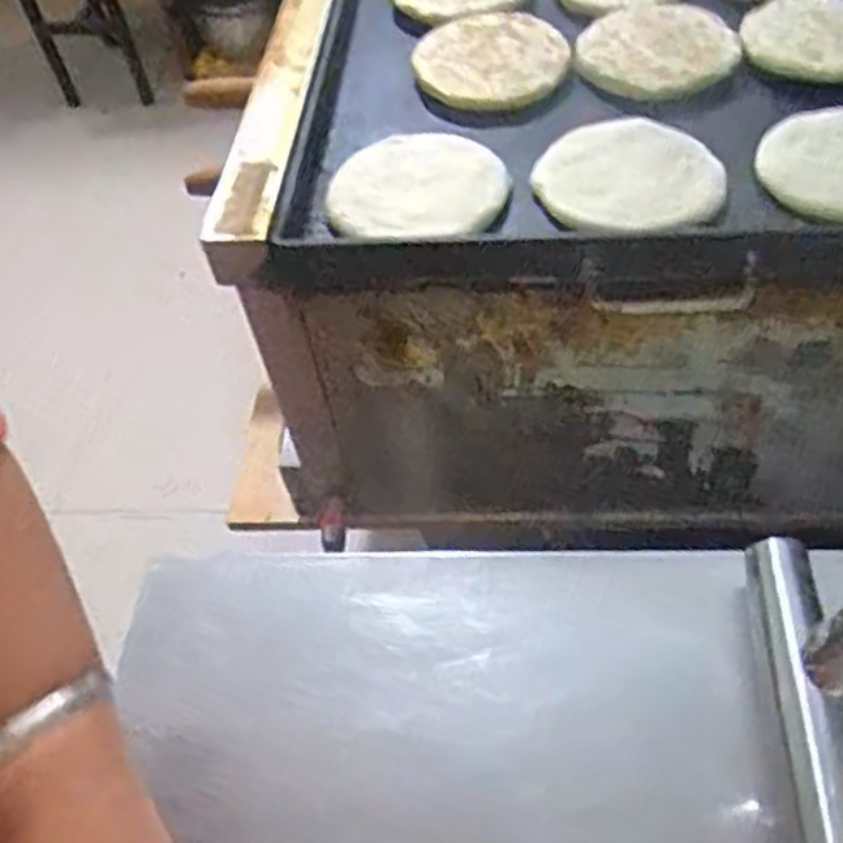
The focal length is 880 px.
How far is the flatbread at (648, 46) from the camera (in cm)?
73.3
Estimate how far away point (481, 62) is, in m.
0.721
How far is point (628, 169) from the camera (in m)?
0.629
